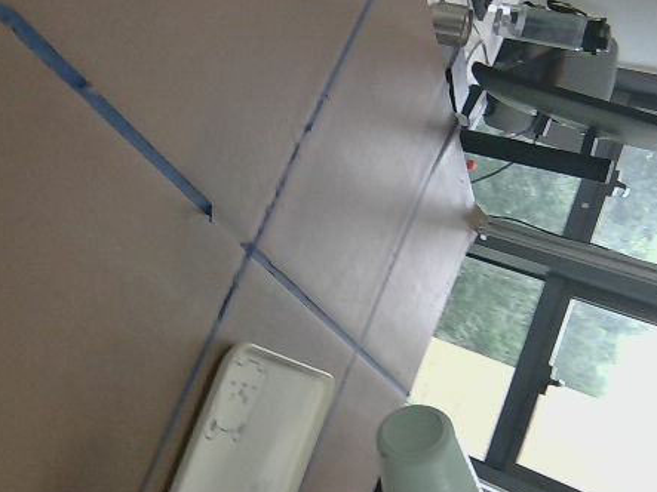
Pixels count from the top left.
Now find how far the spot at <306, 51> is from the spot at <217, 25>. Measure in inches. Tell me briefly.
Estimated: 5.5 inches.
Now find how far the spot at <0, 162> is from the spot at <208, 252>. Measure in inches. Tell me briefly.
Estimated: 9.2 inches.
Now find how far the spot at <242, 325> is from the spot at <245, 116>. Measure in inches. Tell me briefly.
Estimated: 8.6 inches.
